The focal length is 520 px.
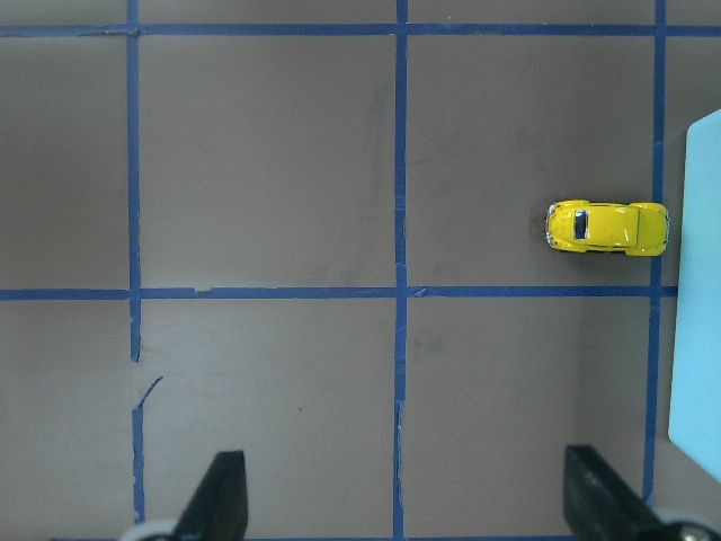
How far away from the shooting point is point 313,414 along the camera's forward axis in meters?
0.49

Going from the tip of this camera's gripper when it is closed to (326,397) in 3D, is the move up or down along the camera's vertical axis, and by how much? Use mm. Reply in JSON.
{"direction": "down", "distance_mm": 62}

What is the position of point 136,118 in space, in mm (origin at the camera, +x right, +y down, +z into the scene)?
(-209, -135, 472)

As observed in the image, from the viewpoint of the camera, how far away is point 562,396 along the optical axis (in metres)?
0.49

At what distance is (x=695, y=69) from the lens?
47.5cm

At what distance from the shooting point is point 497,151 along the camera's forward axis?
0.48m

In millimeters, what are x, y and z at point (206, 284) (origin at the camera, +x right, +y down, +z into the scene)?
(-148, 16, 482)

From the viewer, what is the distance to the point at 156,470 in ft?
1.61

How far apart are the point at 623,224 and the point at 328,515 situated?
0.38 meters

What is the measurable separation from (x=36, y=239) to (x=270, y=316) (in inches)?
8.90

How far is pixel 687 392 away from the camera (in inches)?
18.17

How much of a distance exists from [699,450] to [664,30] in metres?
0.37

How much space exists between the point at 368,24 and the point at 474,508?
0.46 meters

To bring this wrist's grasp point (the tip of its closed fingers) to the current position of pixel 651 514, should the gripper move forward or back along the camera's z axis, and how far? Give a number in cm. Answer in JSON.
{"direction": "back", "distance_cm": 4.6}

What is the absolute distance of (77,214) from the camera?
0.48 m

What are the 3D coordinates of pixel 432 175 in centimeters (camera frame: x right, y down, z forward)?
(5.9, -8.4, 47.8)

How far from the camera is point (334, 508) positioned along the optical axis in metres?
0.49

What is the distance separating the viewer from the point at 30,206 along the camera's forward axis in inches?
18.72

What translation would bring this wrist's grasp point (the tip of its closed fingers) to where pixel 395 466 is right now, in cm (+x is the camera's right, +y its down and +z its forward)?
(1.6, 12.8, 33.3)

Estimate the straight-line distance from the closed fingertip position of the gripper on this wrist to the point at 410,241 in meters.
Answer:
0.33

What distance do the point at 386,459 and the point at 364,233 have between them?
0.21 metres

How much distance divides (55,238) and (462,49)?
0.41 metres
